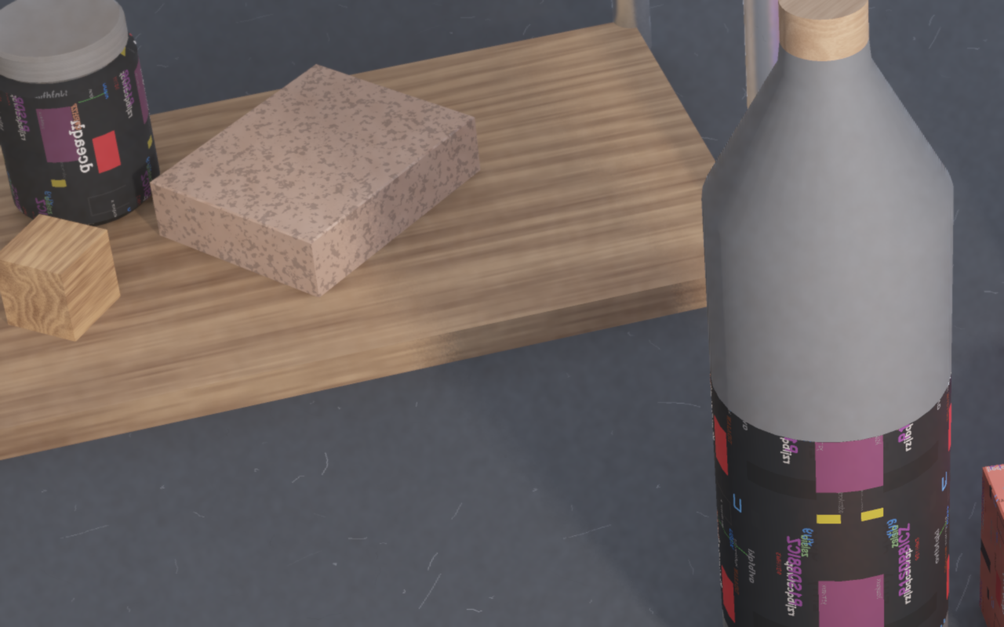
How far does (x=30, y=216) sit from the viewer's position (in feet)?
4.559

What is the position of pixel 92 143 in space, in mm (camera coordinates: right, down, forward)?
(-200, -83, 1357)

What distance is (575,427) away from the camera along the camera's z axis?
1.256m

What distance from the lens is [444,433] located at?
1.260 metres

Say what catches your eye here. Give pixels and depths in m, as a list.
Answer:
- box (316, 179): 1.348 m
- jar (74, 111): 1.344 m

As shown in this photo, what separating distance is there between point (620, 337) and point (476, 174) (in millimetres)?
140

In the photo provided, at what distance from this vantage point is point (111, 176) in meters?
1.372

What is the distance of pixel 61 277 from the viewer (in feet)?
4.234

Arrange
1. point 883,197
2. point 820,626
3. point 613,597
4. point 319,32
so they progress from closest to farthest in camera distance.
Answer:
point 883,197, point 820,626, point 613,597, point 319,32

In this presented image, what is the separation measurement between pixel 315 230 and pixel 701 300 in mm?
185

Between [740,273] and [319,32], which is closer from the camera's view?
[740,273]

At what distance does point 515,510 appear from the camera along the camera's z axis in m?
1.213

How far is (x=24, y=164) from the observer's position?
136.9 centimetres

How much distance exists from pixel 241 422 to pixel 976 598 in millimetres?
349

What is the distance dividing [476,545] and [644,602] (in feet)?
0.271

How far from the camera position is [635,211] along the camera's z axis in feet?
4.465

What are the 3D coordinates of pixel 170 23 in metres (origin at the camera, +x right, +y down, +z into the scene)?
(-0.188, -0.165, 1.584)

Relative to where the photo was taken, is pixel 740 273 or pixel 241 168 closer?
pixel 740 273
